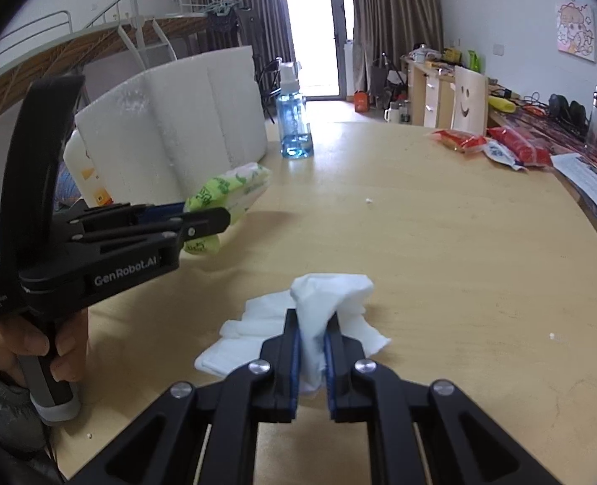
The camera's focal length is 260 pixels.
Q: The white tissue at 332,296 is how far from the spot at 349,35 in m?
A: 3.755
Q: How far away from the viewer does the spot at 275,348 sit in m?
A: 0.088
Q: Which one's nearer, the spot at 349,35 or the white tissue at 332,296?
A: white tissue at 332,296
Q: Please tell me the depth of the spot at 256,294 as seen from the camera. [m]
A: 0.182
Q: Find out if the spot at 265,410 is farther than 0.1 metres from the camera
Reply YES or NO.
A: NO
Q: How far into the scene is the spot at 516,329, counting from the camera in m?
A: 0.124
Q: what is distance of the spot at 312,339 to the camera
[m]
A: 0.103
